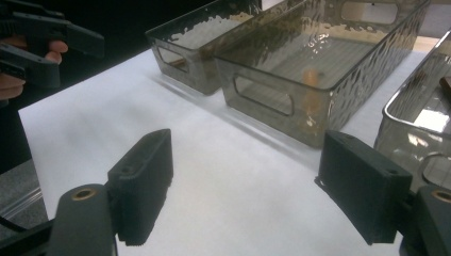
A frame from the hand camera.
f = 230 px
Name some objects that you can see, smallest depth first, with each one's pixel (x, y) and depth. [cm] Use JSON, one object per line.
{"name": "translucent gray plastic basket", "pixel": [415, 128], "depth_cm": 14.8}
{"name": "translucent gray plastic basket", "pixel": [305, 72], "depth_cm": 32.0}

